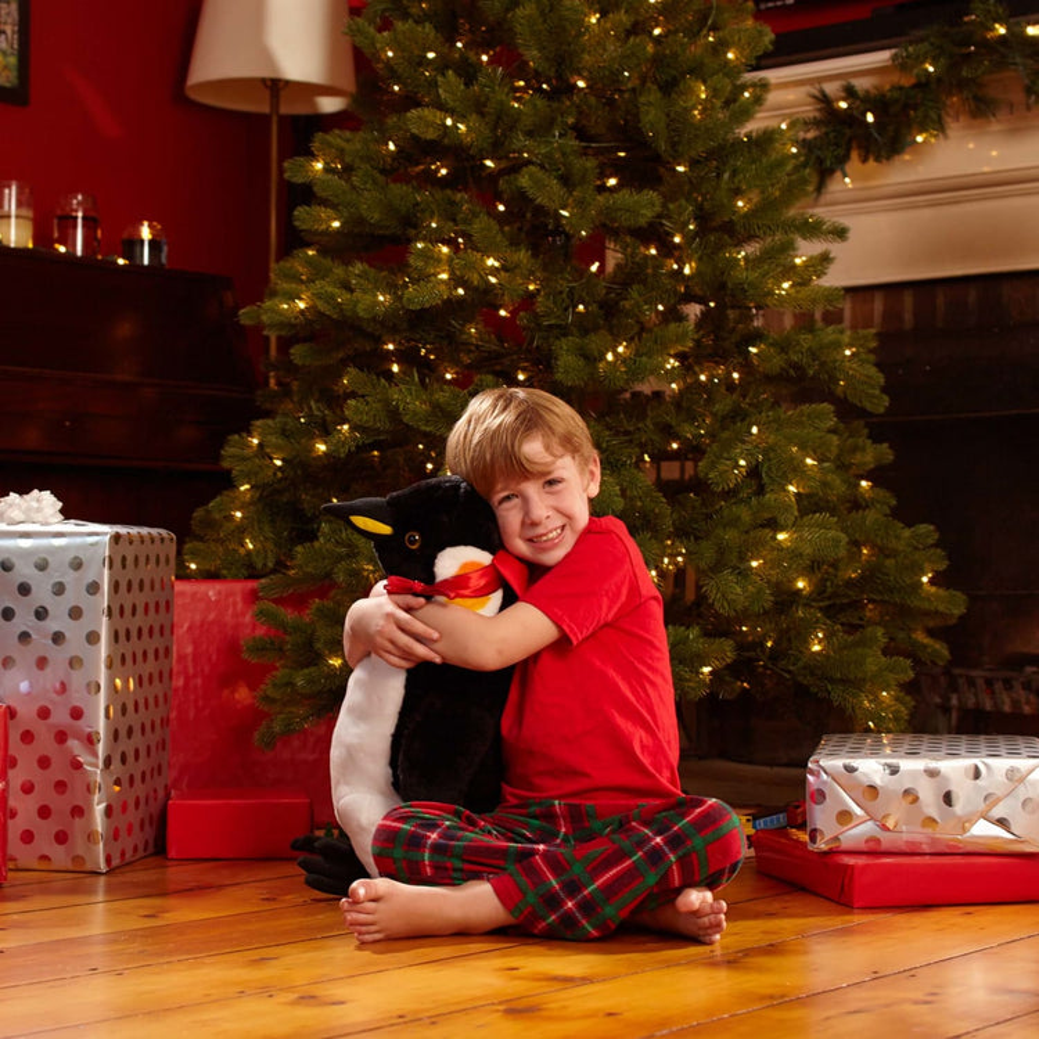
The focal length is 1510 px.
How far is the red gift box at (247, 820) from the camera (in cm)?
225.8
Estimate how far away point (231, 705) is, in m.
2.439
